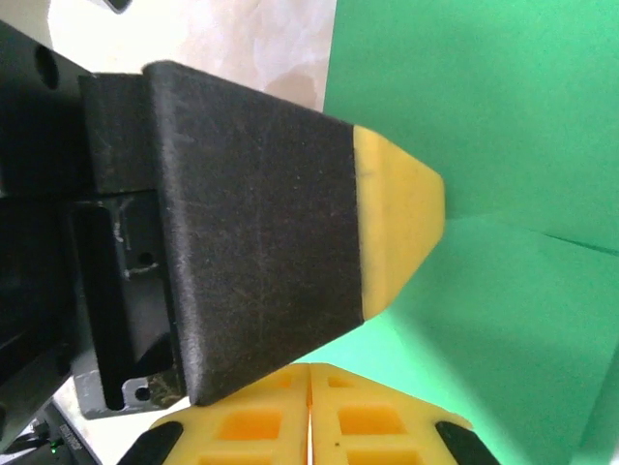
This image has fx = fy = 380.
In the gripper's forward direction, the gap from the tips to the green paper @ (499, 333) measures 0.7 cm.
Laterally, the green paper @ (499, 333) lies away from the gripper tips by 4.8 cm to the right.
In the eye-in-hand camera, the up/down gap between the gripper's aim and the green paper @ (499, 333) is 0.8 cm up.
